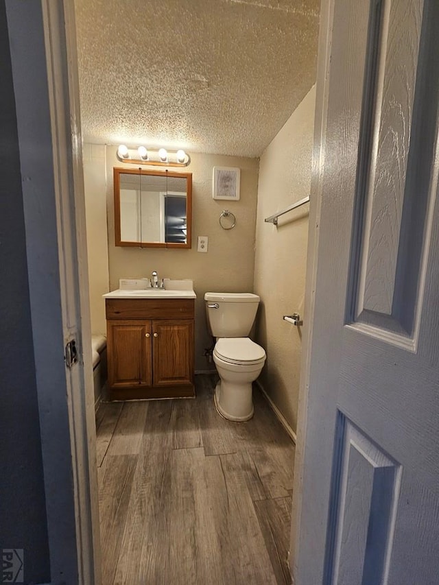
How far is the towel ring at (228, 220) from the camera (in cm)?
224.8
